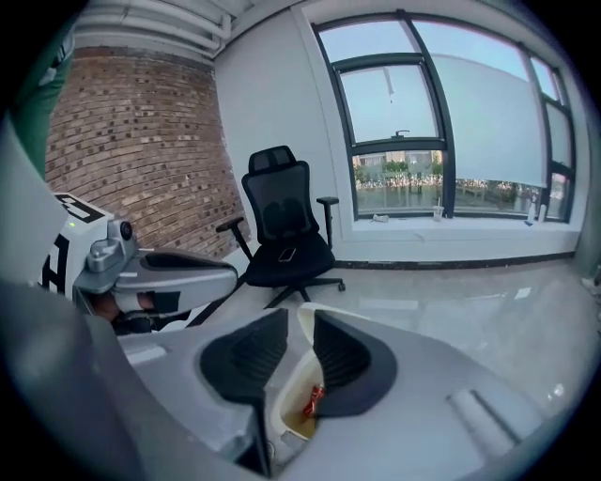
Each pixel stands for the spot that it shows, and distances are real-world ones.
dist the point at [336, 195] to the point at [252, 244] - 109.6 cm.
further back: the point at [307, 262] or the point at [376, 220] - The point at [376, 220].
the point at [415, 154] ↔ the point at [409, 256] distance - 88.8 cm.
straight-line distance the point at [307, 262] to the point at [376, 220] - 85.1 cm.
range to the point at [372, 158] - 107.7 cm.
